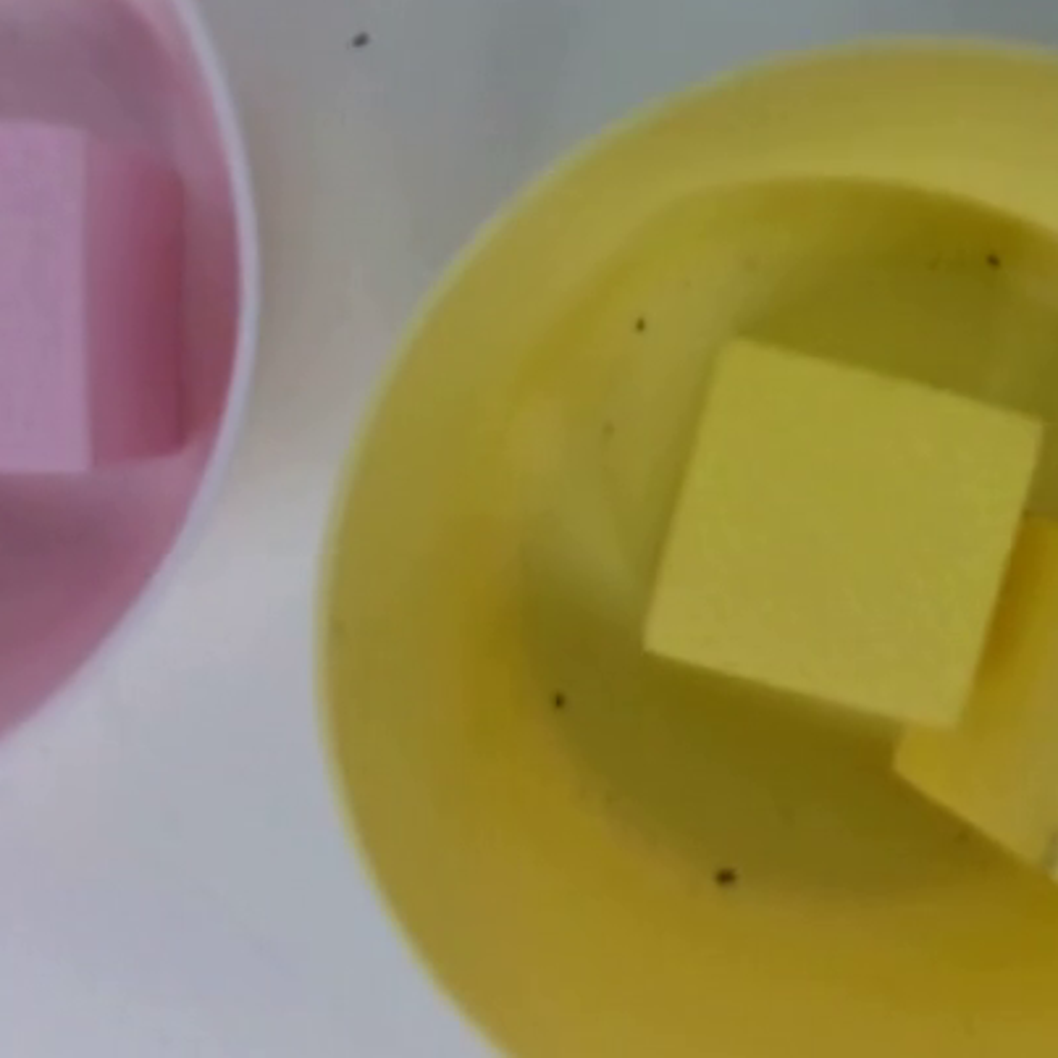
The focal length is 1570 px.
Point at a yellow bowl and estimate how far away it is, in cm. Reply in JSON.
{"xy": [641, 859], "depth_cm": 21.5}
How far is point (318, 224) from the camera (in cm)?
20.9
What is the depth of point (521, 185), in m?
0.21
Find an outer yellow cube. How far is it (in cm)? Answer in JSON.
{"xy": [851, 500], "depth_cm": 18.7}
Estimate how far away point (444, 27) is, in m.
0.21
